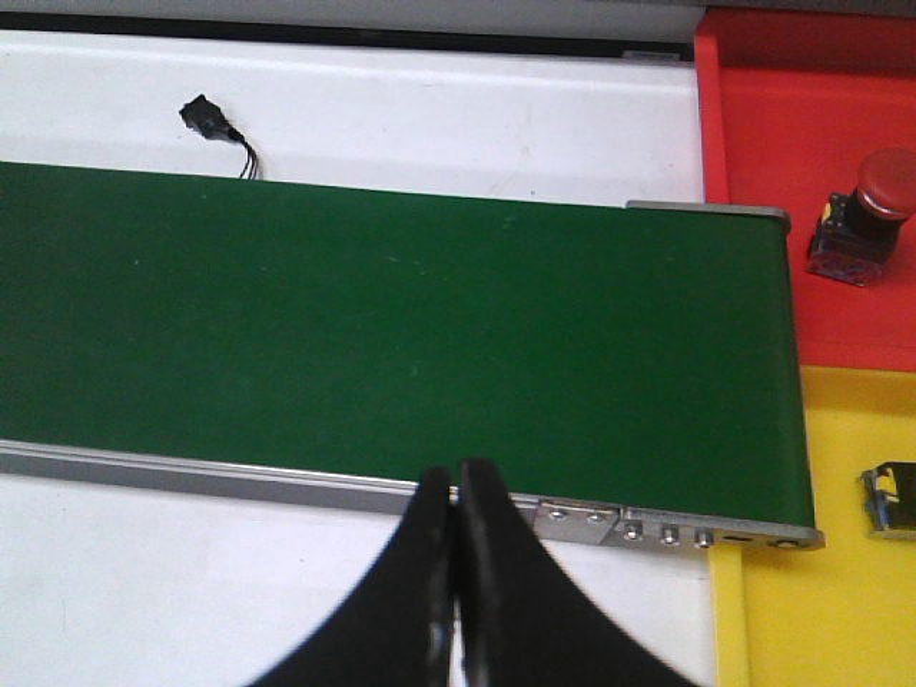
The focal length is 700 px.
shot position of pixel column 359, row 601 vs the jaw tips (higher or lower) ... Lower
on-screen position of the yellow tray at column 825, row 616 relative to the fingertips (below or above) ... Below
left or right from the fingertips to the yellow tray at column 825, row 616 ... Right
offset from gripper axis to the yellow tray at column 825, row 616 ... 166 millimeters to the right, 168 millimeters down
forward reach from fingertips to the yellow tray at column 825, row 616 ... 162 millimeters
